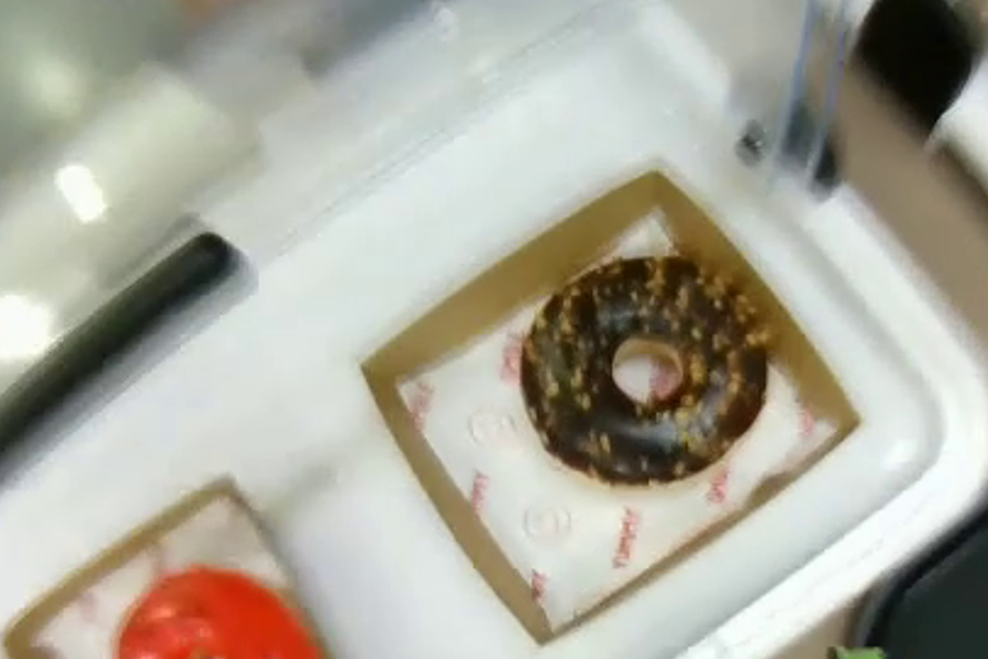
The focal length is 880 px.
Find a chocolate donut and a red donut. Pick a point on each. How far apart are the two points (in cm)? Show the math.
Chocolate donut: pixel (659, 303), depth ≈ 32.8 cm
Red donut: pixel (208, 650), depth ≈ 31.8 cm
Difference across the image ≈ 21.7 cm
Depth difference = 32.8 - 31.8 = 1.0 cm
Total distance = √(difference across the image² + depth difference²) = √(21.7² + 1.0²) = 21.7 cm
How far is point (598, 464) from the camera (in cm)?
32.2
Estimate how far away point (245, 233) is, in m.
0.167
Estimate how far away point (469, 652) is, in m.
0.333
